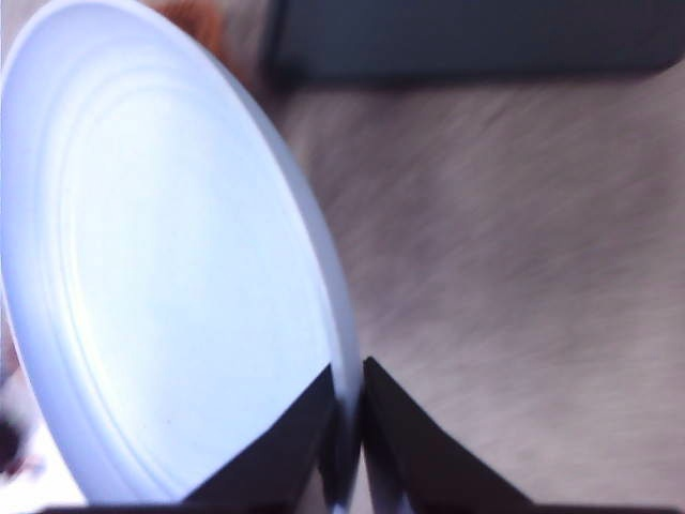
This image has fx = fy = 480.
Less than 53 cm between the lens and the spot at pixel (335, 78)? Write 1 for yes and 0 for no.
1
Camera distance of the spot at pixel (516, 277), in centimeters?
24.0
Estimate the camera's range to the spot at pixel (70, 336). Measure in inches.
8.7
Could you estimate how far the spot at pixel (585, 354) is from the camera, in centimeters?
21.9
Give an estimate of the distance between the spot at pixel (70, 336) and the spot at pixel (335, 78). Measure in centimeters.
21.4
